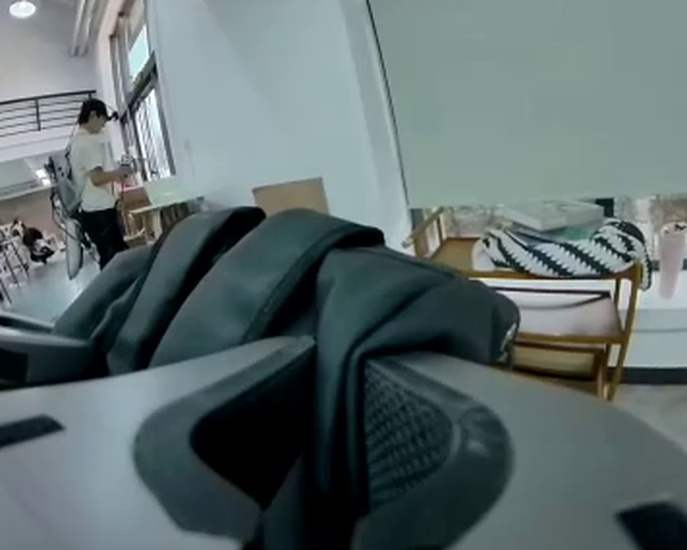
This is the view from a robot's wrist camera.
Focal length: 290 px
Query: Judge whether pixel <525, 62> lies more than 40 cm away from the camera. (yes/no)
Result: Yes
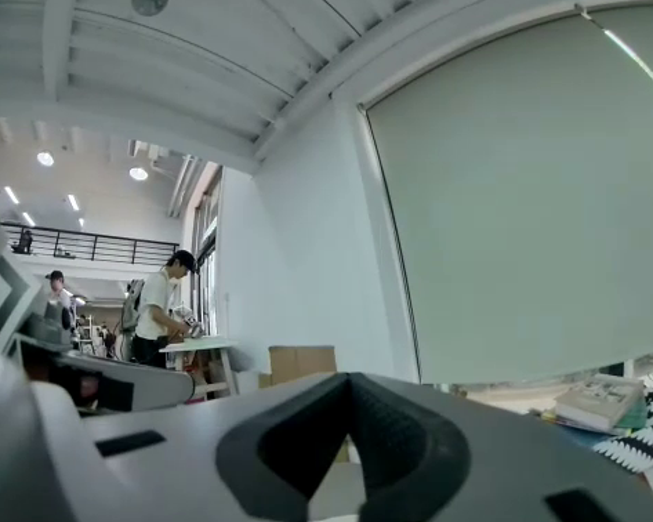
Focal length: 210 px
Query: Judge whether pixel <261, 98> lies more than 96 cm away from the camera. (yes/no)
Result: Yes
